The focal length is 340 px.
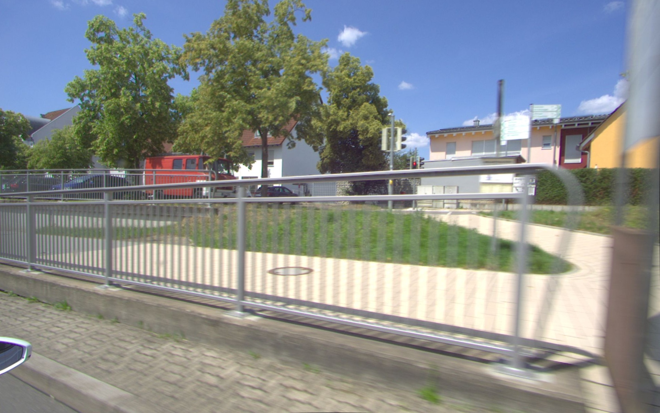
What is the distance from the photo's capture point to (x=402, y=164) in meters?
31.4

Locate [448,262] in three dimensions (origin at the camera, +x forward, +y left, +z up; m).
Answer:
(6.02, -2.11, -0.85)

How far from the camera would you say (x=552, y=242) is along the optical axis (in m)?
7.50

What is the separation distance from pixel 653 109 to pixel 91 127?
22673 millimetres

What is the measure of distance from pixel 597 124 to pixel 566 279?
1044 inches

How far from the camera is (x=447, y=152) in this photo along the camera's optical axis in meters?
31.1

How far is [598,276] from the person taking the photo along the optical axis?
204 inches

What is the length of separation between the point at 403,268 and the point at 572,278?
251 cm

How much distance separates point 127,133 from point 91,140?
336cm

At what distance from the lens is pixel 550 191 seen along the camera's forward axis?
63.0 ft

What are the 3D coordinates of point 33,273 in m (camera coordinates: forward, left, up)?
(5.66, 4.98, -0.97)

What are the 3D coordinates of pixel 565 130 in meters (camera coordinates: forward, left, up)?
(26.01, -18.15, 6.08)

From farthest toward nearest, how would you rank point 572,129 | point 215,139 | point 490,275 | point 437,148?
1. point 437,148
2. point 572,129
3. point 215,139
4. point 490,275

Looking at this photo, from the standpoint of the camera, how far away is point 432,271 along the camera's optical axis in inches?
222

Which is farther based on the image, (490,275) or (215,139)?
(215,139)

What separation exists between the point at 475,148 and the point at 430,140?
409cm

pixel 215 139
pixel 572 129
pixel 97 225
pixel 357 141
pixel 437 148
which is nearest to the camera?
pixel 97 225

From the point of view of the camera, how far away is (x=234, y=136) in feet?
39.0

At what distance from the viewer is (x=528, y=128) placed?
10896mm

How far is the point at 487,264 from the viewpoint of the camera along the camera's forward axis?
18.8 feet

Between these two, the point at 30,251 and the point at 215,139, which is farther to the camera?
the point at 215,139

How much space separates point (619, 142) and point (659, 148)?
2675 centimetres

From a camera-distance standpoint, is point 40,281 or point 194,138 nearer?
point 40,281
